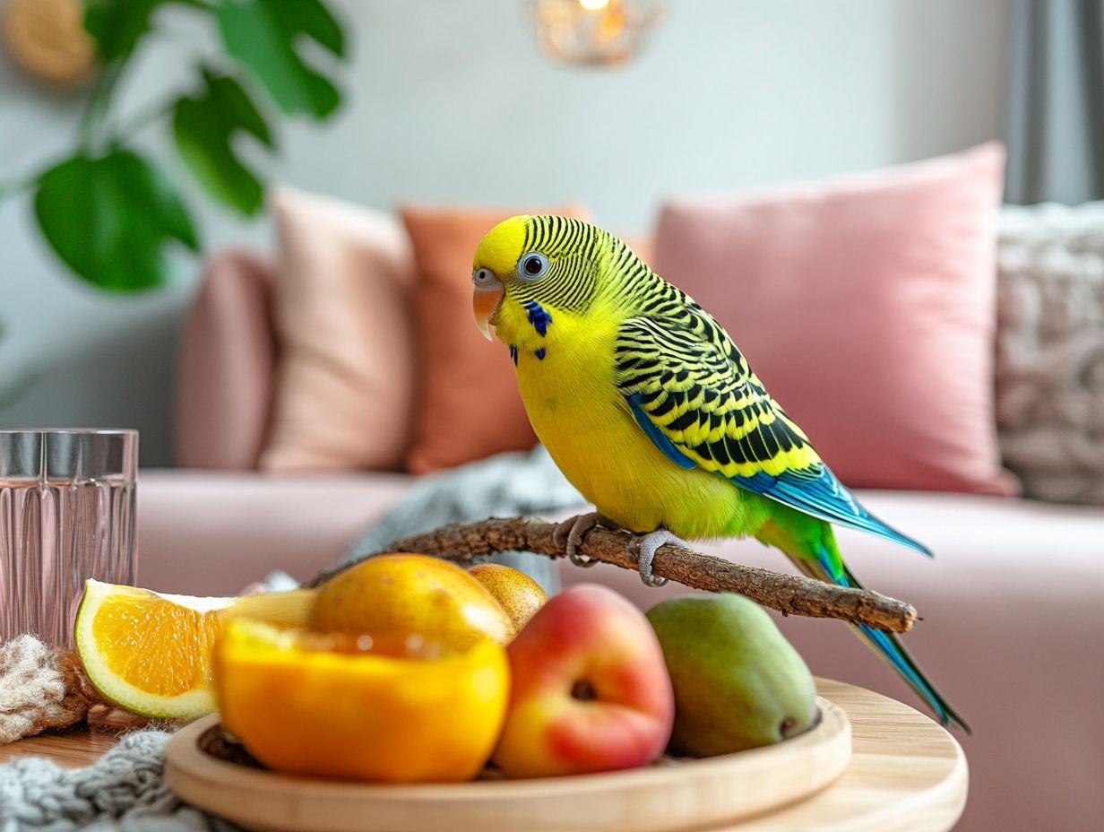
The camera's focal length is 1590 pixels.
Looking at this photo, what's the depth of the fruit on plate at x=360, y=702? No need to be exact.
374 millimetres
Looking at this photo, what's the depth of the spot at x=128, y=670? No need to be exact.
499 millimetres
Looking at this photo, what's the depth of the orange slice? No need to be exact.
504 millimetres
